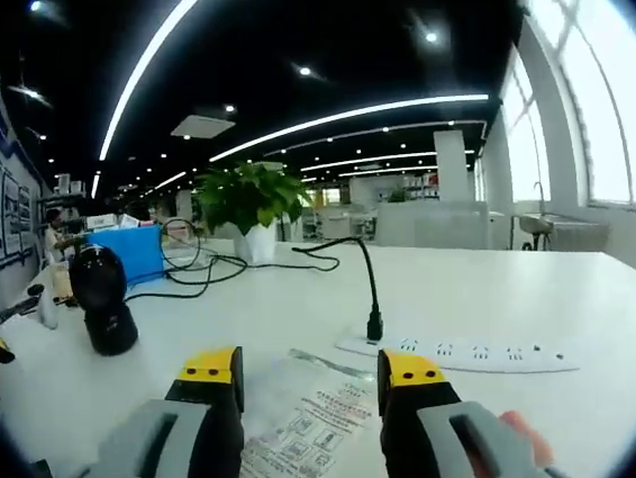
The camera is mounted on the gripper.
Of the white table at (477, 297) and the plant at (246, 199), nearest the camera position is the white table.
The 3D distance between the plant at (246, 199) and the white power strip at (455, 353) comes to 61.0 cm.
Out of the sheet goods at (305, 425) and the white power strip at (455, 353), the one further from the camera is the white power strip.
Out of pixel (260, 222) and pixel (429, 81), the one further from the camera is pixel (429, 81).
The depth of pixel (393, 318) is 30.5 cm.
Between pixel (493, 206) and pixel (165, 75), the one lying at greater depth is pixel (493, 206).
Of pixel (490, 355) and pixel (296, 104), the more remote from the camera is pixel (296, 104).
